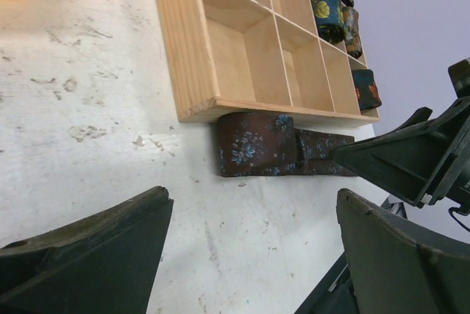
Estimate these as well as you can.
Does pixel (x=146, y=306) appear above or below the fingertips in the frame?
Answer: below
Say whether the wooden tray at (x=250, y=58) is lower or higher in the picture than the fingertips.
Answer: higher
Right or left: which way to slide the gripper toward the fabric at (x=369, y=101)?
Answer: right
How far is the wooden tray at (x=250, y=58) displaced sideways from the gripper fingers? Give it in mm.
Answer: left 11
